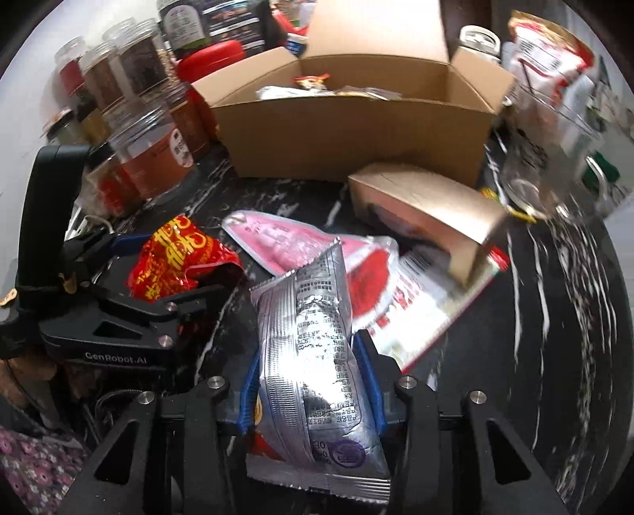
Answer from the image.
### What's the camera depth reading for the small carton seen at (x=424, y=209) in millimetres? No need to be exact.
118 millimeters or so.

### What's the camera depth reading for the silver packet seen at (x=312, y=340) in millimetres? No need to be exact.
94 millimeters or so.

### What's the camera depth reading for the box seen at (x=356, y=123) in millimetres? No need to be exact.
149 millimeters or so.

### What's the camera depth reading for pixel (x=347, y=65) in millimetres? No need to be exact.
275 millimeters or so.

